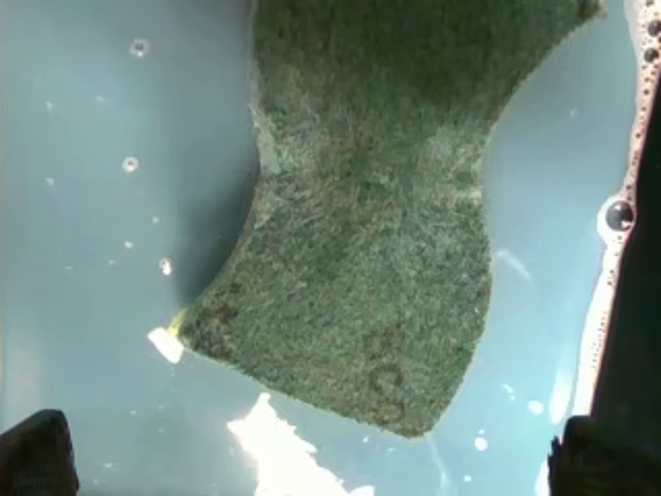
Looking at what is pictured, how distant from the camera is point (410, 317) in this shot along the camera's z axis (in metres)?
0.157

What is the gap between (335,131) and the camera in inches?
5.86

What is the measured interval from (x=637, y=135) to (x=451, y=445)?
0.325 feet

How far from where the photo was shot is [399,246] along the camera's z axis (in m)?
0.154

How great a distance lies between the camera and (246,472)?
0.194 metres

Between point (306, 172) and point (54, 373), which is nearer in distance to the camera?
point (306, 172)

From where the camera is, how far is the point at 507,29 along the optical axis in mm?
142

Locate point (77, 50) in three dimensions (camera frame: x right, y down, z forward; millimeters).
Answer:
(-63, -49, 162)

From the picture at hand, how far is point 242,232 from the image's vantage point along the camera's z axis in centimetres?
15.9

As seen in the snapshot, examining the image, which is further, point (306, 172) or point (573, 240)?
point (573, 240)

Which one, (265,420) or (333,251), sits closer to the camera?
(333,251)

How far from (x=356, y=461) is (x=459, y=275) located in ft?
0.228

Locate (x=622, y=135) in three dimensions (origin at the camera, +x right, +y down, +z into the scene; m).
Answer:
(0.075, -0.029, 0.173)

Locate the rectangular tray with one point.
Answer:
[106,85]

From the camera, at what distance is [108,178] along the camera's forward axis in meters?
0.171

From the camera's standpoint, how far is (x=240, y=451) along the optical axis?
193 millimetres

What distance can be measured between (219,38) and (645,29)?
10.6cm

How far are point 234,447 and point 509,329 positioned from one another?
0.274 feet
